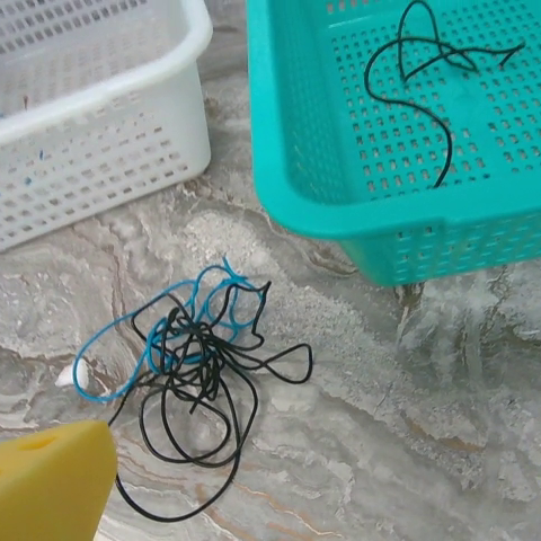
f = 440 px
Q1. Which side edge of the image is the white basket @ 44,179 not close to, left or right?
A1. Right.

Q2. Which way, left or right, is the wrong direction to pan the camera to centre the white basket @ 44,179?
A2. Right.

